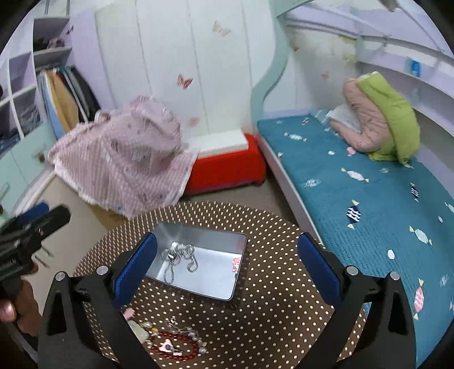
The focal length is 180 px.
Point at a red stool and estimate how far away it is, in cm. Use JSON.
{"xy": [232, 169], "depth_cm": 128.7}
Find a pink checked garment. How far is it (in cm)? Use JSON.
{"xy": [125, 162], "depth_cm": 74.2}
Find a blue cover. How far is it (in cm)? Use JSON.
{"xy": [314, 151], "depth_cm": 96.2}
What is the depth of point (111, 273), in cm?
6.3
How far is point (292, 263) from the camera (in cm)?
24.0
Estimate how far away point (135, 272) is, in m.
0.074
